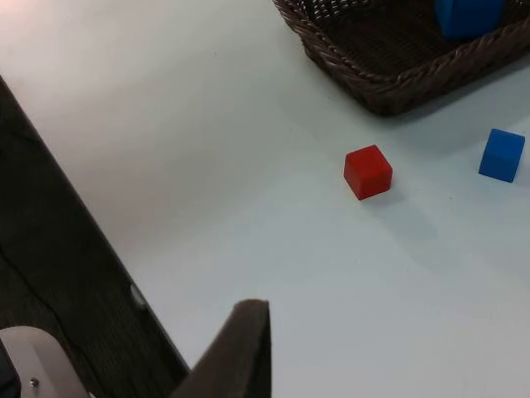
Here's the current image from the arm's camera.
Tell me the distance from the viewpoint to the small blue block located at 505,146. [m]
The camera is 0.493 meters from the small blue block located at 505,146.

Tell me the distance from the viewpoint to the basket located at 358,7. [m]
The camera is 0.639 meters from the basket located at 358,7.

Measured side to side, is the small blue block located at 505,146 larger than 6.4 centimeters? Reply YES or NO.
NO.

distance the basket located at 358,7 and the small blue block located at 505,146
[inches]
Estimated: 9.3 inches.

